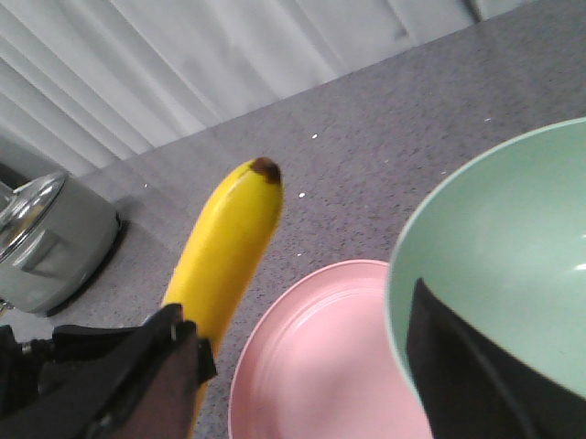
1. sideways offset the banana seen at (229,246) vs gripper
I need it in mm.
Left: 35 mm
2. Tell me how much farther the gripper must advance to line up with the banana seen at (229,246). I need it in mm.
111 mm
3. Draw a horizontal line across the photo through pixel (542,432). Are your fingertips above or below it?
Above
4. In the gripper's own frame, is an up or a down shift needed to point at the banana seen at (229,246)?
Down
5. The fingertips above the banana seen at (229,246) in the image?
No
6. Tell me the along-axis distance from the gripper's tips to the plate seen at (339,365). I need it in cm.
20.2 cm
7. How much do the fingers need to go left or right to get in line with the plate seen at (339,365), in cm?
Right: 3.5 cm
